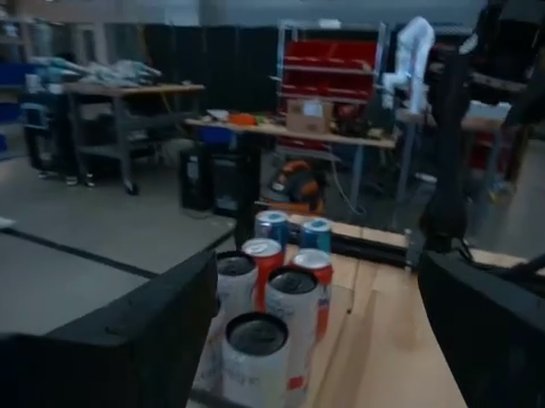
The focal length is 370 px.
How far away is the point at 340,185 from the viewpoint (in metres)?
3.657

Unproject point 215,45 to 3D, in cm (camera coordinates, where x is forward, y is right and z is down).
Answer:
(435.1, -66.6, -185.2)

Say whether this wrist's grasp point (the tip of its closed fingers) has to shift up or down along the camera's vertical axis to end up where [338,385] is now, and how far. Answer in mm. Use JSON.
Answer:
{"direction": "down", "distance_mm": 234}

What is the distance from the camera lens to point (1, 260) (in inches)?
97.61

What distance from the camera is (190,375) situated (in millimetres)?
85

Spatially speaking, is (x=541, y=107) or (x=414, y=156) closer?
(x=541, y=107)

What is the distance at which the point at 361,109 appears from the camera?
314.4cm

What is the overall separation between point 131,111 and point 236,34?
1501mm

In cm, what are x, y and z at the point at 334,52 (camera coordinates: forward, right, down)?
(394.8, 67.1, -163.7)

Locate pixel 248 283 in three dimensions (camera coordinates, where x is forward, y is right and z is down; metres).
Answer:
(0.401, -0.026, 0.087)

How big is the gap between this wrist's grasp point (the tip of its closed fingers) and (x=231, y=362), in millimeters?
219

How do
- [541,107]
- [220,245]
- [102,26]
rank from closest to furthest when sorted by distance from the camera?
[541,107]
[220,245]
[102,26]

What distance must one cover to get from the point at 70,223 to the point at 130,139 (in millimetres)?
1177

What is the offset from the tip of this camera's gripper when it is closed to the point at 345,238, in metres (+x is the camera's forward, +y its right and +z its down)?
(0.810, 0.169, 0.067)

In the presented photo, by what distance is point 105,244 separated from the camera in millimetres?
2745

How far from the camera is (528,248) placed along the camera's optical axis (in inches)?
107.67

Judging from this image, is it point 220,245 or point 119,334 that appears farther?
point 220,245

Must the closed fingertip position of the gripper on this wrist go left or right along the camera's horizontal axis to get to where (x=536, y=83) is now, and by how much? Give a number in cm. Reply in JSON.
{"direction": "right", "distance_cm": 28.4}

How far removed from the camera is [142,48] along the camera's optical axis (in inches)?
177.46

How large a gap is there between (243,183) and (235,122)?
23.31 inches

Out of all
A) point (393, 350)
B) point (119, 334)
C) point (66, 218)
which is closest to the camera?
point (119, 334)

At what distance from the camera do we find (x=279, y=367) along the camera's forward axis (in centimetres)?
29.7

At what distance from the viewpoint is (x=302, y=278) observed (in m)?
0.393

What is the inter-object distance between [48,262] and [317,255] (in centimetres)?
252.2

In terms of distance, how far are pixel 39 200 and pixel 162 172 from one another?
1320 millimetres

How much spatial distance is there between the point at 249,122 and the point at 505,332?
137.36 inches

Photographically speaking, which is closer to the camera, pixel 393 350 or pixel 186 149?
pixel 393 350
